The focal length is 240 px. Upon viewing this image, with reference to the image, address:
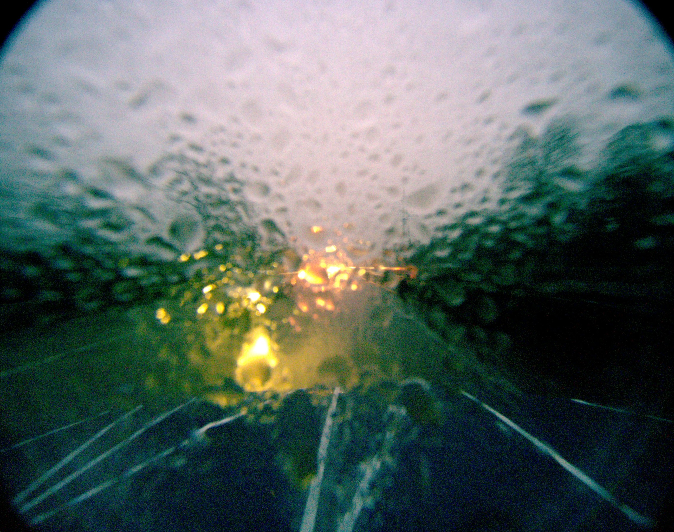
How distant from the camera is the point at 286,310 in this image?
9.48 meters

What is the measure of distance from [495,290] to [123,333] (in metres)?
10.8

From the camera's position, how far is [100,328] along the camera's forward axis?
7.45 meters

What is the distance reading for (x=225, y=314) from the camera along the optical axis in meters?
7.84

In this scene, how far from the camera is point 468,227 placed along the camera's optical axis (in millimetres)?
64017

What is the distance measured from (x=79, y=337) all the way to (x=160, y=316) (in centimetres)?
274

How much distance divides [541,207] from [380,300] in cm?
4245

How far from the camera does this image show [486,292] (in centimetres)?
682

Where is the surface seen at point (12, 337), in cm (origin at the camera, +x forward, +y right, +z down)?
(675, -927, 196)

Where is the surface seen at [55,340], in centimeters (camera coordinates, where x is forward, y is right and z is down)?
(621, -743, 188)

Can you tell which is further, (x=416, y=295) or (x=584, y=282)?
(x=416, y=295)

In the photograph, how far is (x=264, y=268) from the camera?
7081cm

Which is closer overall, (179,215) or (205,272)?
(179,215)

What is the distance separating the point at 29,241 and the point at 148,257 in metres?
14.3

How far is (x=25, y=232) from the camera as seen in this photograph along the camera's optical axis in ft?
94.3

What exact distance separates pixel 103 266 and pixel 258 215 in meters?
23.2

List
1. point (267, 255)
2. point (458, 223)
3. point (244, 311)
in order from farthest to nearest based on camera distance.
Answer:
point (267, 255), point (458, 223), point (244, 311)

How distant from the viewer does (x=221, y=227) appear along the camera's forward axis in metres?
44.3

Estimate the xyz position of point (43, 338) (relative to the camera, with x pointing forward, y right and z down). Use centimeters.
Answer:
(643, -801, 190)

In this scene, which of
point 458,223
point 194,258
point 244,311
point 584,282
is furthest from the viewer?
point 458,223

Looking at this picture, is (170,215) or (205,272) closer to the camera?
(170,215)

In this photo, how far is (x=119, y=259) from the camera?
22516 mm

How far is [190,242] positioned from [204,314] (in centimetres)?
3524
